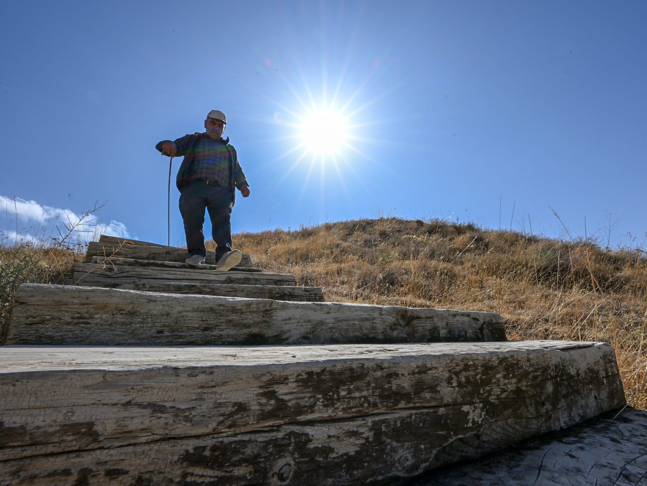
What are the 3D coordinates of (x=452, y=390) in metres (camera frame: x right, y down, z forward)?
(0.40, 0.46, 1.10)

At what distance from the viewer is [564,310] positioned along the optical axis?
356cm

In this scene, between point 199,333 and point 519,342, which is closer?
point 199,333

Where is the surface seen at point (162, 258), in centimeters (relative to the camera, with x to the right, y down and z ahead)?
(-184, 18, 392)

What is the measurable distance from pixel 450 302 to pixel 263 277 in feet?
8.03

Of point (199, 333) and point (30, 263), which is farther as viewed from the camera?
point (30, 263)

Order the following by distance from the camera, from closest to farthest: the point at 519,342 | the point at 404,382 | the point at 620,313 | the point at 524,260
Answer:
the point at 404,382 < the point at 519,342 < the point at 620,313 < the point at 524,260

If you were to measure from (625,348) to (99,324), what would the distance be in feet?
12.3

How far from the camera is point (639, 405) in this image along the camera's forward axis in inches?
80.0

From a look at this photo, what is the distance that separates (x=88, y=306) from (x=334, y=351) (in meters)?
0.95

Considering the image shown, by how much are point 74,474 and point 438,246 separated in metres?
8.40

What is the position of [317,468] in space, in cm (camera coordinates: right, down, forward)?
(-2, 55, 84)

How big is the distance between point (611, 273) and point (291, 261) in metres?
6.08

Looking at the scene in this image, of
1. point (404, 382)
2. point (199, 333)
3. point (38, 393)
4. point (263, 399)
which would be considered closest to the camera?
point (38, 393)

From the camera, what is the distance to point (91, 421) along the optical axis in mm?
688

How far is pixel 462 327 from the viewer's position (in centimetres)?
192

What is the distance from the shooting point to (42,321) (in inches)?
48.8

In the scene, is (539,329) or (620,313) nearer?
(539,329)

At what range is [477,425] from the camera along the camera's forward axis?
1.12 metres

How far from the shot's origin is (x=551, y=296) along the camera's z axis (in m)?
4.57

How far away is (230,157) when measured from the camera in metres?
4.10

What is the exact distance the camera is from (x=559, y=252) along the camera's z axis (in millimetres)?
6631

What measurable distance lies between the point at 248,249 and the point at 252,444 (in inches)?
334
